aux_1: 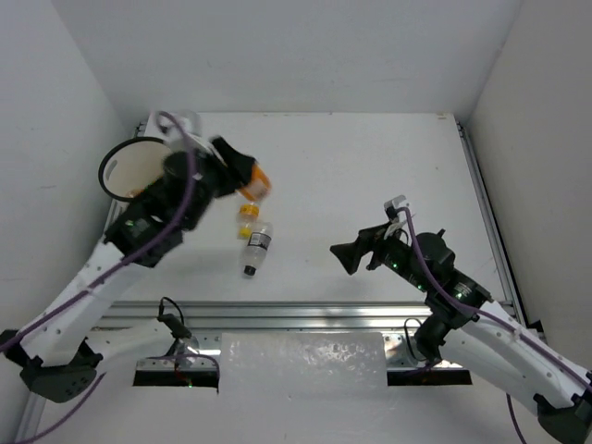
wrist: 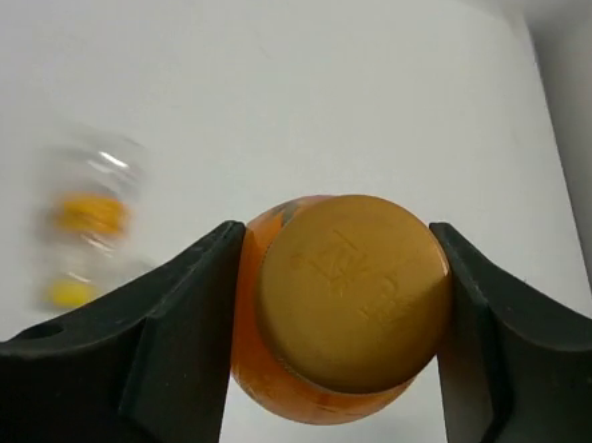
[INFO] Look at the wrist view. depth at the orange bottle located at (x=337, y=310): 10 cm
